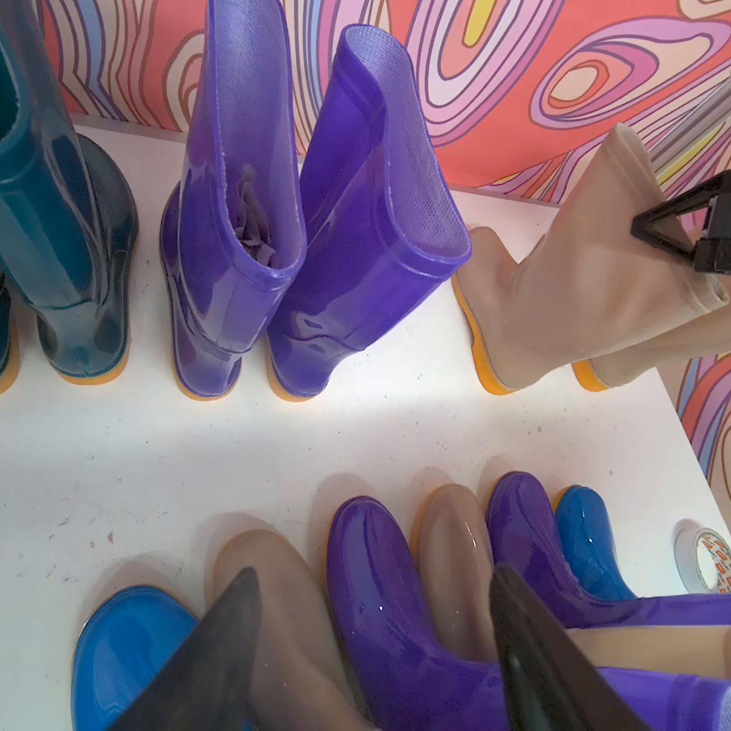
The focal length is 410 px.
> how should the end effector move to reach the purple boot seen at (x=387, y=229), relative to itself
The move is 0.2 inches to the right, 2.0 inches up and 5.5 inches forward.
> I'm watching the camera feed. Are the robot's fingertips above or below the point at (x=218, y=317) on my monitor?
The robot's fingertips appear below the point at (x=218, y=317) in the shot.
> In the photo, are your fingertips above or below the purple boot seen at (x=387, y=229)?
In the photo, the fingertips are below the purple boot seen at (x=387, y=229).
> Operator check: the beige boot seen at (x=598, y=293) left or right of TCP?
Right, no doubt.
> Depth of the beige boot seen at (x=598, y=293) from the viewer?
Roughly 15.0 inches.
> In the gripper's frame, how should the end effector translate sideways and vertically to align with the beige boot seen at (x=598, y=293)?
The sideways and vertical offset from the gripper's axis to the beige boot seen at (x=598, y=293) is 8.2 inches to the right and 1.3 inches down.
